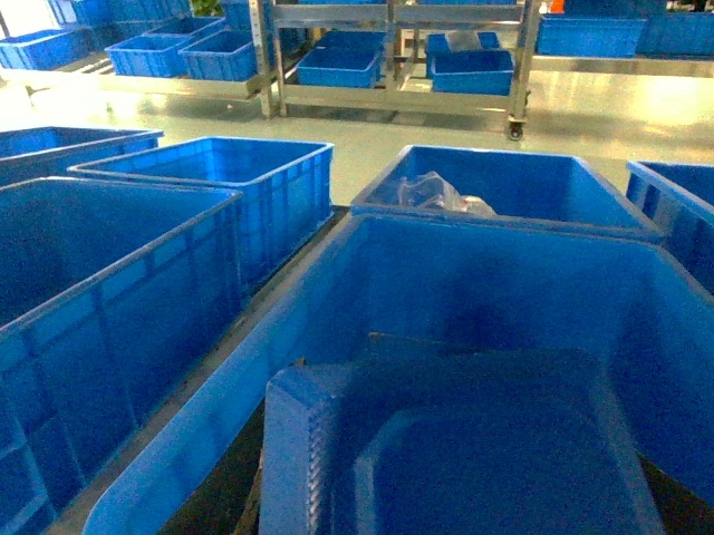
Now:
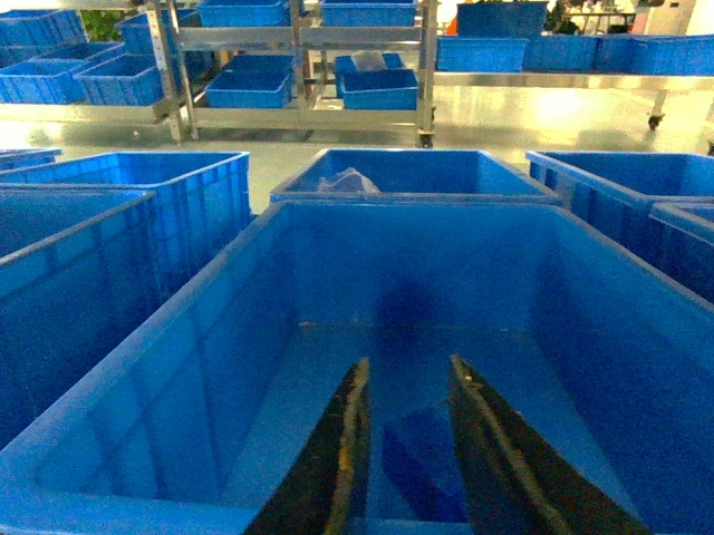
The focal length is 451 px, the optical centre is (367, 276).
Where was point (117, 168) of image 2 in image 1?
[210, 152]
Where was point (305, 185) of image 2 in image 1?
[385, 186]
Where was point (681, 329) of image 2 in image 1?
out of view
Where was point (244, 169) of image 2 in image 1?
[328, 161]
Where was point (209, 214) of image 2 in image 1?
[291, 208]
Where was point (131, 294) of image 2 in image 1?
[214, 291]
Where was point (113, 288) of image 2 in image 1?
[199, 286]
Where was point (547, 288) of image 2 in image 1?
[633, 331]
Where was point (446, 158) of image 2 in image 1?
[537, 164]
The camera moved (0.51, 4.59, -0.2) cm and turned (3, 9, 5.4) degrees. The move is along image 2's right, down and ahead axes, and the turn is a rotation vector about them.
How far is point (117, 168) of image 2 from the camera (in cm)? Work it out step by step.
Match in image 1: (210, 152)
Lens distortion: small
Without the rotation = (210, 152) rotated by (-3, -9, -5.4) degrees = (117, 189)
Disparity in y = 189 - 168 = 21 px
Pixels from centre = 189 - 276 = -87 px
Depth = (focal length * move down - pixels from centre * move ahead) / disparity = (451 * 4.59 - (-87) * (-0.2)) / 21 = (2070.09 - 17.4) / 21 = 2052.69 / 21 = 97.7 cm
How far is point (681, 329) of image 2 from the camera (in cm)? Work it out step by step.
Match in image 1: out of view, so can't triangulate
Depth ~ 27.1 cm
